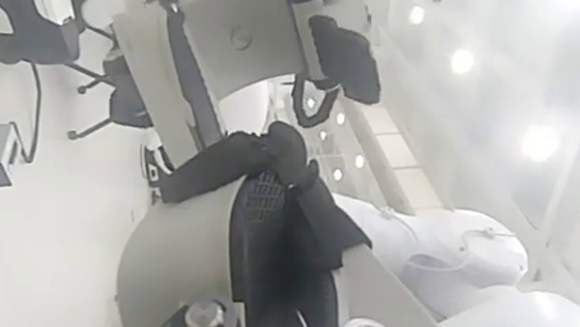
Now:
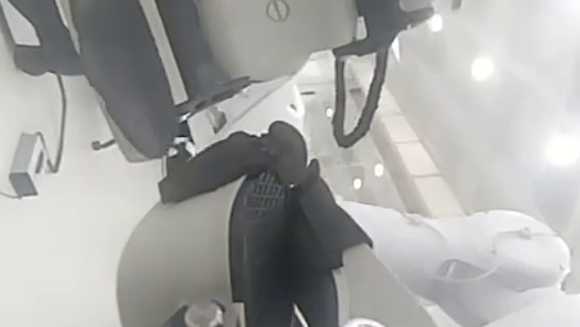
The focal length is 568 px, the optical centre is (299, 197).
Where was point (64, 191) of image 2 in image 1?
[39, 182]
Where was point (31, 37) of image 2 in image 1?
[4, 25]
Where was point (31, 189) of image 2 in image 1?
[4, 179]
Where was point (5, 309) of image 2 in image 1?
out of view
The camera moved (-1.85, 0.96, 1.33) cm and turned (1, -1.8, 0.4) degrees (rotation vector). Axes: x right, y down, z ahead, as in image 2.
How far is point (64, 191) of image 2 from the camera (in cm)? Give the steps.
Same point in image 1: (39, 182)
Lens distortion: small
Corrected for the turn = (39, 182) rotated by (-1, 1.8, -0.4) degrees = (60, 194)
Parallax in x = 60 − 64 = -4 px, too small to triangulate
Estimated depth ≈ 287.5 cm
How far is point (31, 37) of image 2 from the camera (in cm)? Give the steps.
Same point in image 1: (4, 25)
Lens distortion: small
Corrected for the turn = (4, 25) rotated by (-1, 1.8, -0.4) degrees = (27, 40)
Parallax in x = 27 − 31 = -4 px, too small to triangulate
Estimated depth ≈ 236.9 cm
